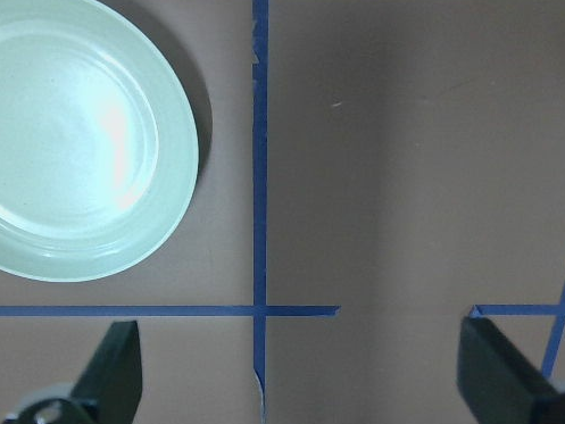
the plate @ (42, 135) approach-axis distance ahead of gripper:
20.6 centimetres
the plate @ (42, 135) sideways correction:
16.2 centimetres to the left
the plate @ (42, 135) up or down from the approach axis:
up
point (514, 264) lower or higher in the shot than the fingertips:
higher
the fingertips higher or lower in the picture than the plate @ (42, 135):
lower
